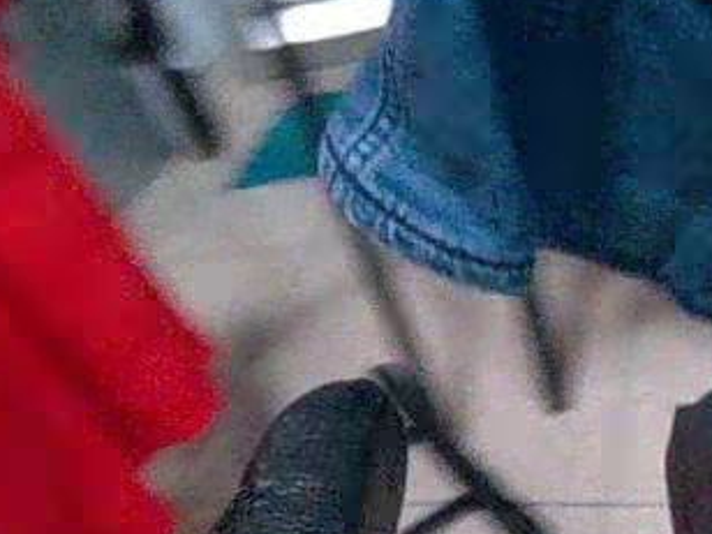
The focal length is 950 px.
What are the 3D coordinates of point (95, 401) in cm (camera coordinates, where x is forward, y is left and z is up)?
(81.5, 22.1, -11.7)

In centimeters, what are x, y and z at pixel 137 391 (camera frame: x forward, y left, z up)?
(82.4, 18.8, -11.0)

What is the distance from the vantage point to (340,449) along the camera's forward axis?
0.080 metres

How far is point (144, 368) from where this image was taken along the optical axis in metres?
0.827

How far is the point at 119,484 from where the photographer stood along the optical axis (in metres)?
0.820

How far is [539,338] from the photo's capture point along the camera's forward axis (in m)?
0.941

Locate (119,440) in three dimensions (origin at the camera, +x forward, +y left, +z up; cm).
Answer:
(84.7, 21.1, -15.7)

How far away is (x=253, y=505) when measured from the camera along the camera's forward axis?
0.071 metres

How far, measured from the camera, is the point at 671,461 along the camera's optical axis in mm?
99

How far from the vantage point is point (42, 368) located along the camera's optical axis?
0.772m

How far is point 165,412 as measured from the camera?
0.845 m

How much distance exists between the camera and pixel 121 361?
2.660 ft
